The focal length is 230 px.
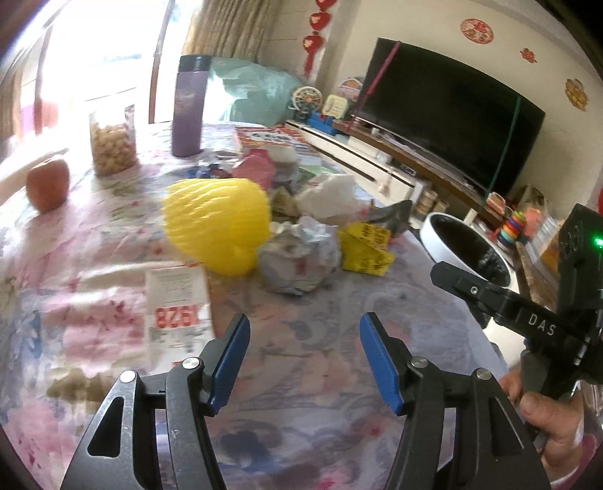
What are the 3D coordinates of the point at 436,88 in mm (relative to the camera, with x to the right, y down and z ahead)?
(782, -1021, 936)

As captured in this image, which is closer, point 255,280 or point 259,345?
point 259,345

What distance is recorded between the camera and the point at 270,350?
16.2cm

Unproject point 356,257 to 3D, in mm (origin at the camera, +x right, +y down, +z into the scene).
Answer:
(53, -2, 238)

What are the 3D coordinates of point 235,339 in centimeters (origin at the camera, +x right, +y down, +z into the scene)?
(-3.0, 3.4, 9.4)

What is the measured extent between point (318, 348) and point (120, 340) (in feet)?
0.51

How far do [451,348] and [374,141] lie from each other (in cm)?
133.8

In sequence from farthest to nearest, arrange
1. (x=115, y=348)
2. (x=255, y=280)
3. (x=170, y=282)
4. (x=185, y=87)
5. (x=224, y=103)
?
1. (x=224, y=103)
2. (x=185, y=87)
3. (x=255, y=280)
4. (x=170, y=282)
5. (x=115, y=348)

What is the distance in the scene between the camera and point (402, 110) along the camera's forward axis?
1166mm

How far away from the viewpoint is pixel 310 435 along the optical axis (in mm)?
121

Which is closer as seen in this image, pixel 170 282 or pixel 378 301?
pixel 170 282

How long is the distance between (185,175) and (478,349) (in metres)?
0.47

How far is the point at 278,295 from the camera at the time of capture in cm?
20.0

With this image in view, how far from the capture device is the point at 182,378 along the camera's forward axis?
6.4 cm

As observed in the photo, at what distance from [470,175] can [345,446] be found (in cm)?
146.8

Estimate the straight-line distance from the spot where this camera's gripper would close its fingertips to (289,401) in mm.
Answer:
62

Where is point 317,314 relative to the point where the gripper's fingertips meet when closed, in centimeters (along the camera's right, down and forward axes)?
(1.1, 1.2, 6.5)

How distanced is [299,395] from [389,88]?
1.66 metres

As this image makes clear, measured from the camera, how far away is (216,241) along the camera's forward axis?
16.0cm

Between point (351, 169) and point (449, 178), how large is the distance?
2.033ft

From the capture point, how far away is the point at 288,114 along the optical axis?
1.55 m

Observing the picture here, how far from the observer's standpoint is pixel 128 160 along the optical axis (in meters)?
0.28

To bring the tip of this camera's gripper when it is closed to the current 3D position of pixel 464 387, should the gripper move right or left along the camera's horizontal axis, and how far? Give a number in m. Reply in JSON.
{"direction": "right", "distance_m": 0.058}

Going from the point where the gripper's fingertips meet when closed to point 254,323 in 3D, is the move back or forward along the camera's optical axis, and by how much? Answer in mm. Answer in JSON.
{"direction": "forward", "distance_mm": 44}

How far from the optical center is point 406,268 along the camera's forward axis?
27.6 cm

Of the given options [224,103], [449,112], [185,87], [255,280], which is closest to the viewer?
[255,280]

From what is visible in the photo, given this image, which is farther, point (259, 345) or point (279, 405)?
point (259, 345)
